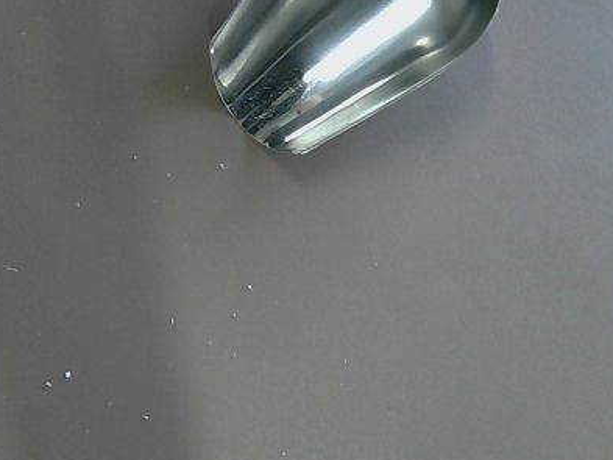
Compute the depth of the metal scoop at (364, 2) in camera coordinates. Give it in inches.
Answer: 13.1in
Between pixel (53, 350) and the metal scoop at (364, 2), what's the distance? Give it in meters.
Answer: 0.230m
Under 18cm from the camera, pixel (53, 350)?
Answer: no
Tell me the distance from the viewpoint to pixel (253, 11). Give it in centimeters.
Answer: 33.6cm
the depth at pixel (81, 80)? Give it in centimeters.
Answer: 36.0cm
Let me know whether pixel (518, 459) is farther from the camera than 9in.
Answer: yes
